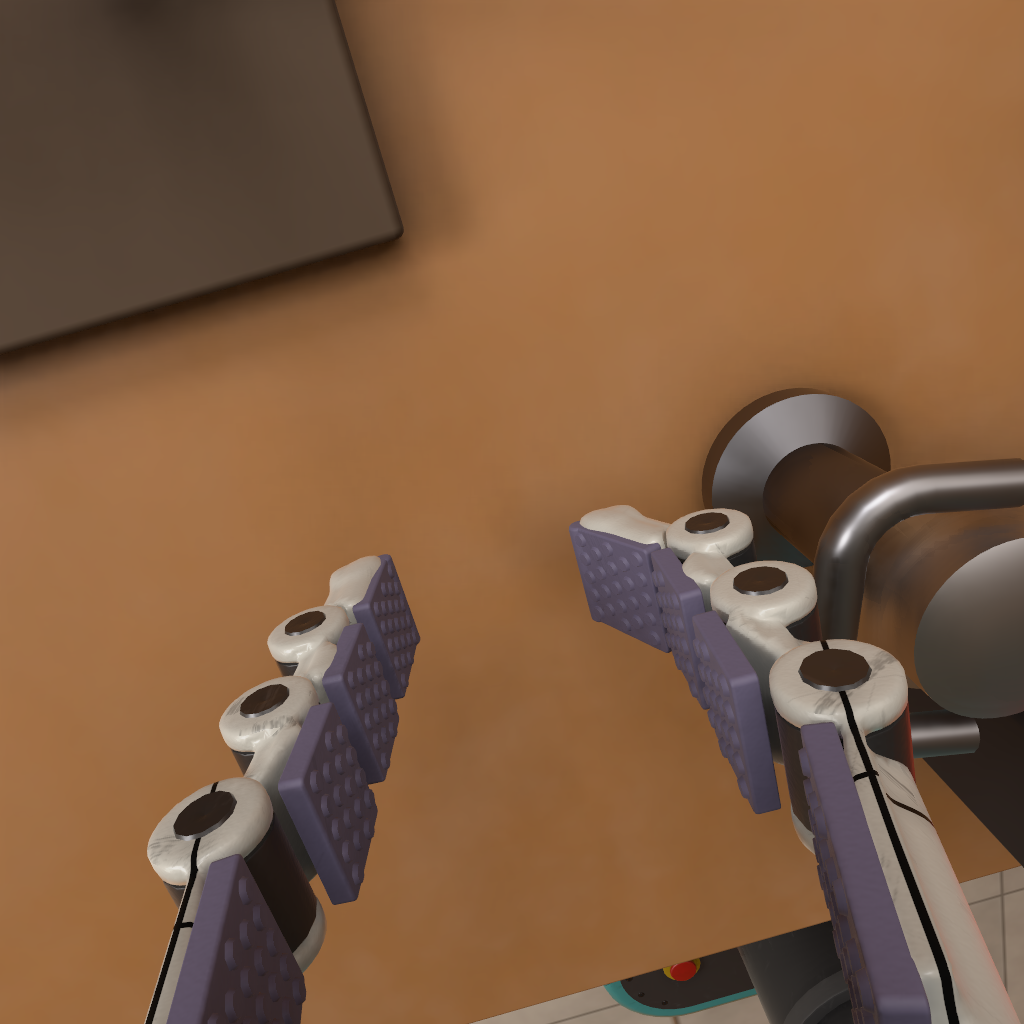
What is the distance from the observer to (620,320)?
18.5cm

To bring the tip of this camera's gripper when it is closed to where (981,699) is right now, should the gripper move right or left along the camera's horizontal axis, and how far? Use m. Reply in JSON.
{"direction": "right", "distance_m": 0.078}

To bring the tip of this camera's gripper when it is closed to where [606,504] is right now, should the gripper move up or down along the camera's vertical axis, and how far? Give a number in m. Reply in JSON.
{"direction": "up", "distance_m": 0.021}

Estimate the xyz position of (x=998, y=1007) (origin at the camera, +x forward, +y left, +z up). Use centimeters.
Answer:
(5.8, -3.8, -3.8)

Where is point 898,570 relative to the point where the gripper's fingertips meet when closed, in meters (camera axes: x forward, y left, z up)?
(-0.019, -0.066, 0.009)

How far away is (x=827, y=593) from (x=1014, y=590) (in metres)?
0.028

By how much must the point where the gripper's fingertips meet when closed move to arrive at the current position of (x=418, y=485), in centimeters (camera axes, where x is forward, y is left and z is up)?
(4.6, 2.5, 2.6)

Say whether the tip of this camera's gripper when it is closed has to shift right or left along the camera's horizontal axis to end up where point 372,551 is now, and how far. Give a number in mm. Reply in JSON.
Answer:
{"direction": "left", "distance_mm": 38}

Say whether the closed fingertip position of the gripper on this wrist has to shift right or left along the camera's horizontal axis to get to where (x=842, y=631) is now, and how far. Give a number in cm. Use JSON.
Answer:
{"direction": "right", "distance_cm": 5.4}

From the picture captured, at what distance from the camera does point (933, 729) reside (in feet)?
0.441

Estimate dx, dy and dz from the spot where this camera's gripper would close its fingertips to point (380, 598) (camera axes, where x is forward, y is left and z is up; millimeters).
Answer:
(1, 27, 2)

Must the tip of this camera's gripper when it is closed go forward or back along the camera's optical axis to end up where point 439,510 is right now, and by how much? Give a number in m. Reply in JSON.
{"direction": "forward", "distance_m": 0.049}

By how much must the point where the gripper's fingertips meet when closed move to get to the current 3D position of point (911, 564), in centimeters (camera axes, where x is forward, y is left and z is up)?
(-2.1, -6.7, 1.0)

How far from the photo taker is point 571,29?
0.162m

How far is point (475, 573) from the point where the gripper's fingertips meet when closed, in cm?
5.8

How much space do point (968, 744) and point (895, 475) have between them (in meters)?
0.054

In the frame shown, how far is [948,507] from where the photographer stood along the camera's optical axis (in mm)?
118

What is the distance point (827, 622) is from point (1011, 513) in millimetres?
38

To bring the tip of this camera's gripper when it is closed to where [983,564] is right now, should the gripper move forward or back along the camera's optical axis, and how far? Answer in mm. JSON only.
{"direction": "back", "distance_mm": 30}

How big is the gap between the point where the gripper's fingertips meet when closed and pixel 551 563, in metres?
0.059
